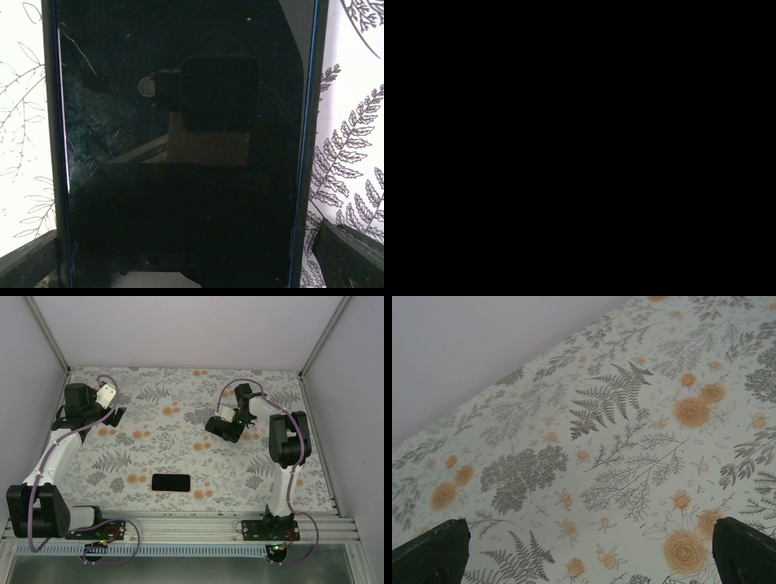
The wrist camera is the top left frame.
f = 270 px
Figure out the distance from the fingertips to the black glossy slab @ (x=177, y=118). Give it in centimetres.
approx 4.4 cm
